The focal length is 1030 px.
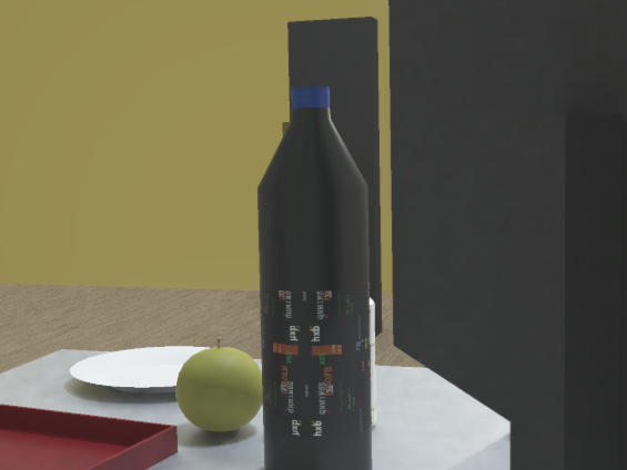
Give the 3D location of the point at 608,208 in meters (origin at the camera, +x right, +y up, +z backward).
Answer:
(0.121, 0.011, -0.428)

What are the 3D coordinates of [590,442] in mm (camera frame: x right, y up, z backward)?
(116, -87, -436)

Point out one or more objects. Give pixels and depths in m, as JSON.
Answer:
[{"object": "plate", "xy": [135, 368], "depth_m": 1.202}, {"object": "bottle", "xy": [314, 305], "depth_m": 0.785}]

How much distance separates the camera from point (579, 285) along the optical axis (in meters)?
0.428

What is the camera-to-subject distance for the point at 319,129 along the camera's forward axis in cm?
79.6

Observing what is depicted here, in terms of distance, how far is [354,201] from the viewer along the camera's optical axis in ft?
2.595

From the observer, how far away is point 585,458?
1.430ft

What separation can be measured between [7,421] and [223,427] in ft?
0.698

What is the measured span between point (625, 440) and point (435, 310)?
233mm

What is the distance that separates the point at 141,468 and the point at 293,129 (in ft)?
1.004

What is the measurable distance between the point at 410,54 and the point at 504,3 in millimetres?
155

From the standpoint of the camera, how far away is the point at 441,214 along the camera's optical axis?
0.644 meters

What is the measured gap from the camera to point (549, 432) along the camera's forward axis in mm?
446

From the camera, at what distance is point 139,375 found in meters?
1.169

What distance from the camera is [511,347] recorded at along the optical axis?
0.482 m
